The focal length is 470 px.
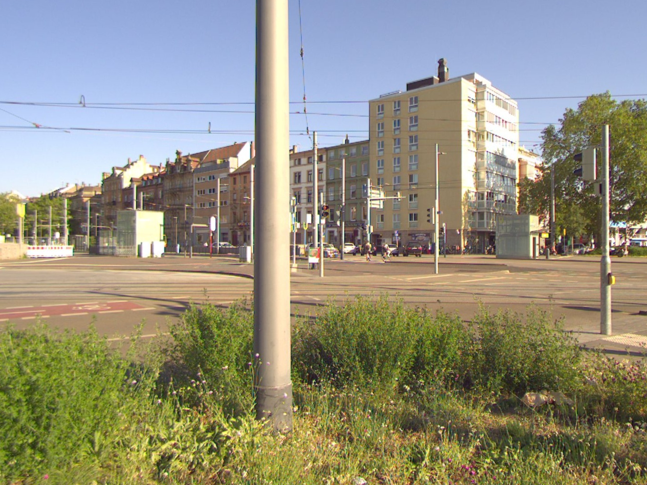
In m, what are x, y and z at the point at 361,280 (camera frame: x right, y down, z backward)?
(1.42, 1.35, -17.45)

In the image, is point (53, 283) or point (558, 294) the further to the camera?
point (53, 283)

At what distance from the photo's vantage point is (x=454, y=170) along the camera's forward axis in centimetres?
6279

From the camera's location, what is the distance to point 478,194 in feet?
223

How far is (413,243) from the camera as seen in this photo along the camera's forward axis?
55.2 m

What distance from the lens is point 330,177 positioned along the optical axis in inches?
3082

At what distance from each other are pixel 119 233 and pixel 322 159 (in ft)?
134

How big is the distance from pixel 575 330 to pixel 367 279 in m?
10.3

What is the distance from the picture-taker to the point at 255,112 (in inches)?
141

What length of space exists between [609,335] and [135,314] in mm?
8733

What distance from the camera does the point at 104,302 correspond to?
452 inches

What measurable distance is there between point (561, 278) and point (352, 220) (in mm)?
57058

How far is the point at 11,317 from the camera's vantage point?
9.14 metres

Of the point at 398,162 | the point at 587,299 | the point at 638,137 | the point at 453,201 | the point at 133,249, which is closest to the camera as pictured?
the point at 587,299

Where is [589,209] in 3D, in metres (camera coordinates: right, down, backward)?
(33.49, -4.01, -58.13)

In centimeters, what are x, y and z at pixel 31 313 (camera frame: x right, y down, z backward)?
(-588, 137, -972)

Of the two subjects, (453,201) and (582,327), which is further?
(453,201)

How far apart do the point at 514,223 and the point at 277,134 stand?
46779mm

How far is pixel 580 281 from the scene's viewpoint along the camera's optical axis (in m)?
17.3

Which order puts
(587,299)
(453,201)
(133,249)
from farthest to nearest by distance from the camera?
(453,201), (133,249), (587,299)

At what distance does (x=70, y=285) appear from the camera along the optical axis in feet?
50.2

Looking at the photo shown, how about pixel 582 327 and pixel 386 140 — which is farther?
pixel 386 140

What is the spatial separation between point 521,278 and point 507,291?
500 centimetres
